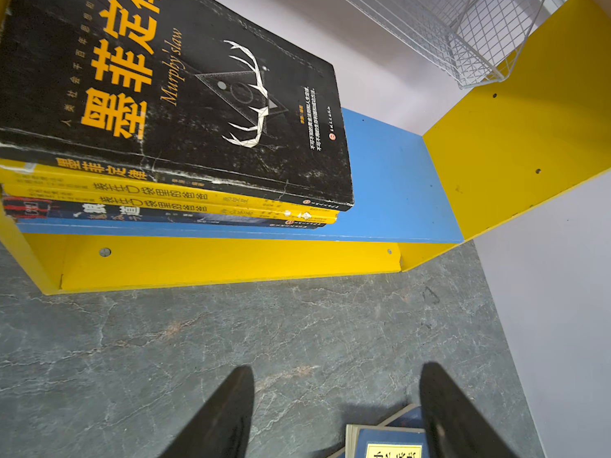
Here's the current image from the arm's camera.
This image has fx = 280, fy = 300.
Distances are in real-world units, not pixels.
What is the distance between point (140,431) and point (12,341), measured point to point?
Best guess: 133 millimeters.
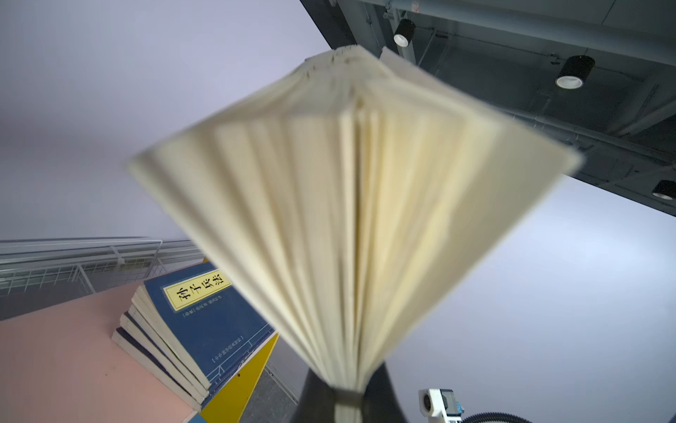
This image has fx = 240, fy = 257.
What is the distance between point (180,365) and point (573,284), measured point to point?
Best guess: 778 millimeters.
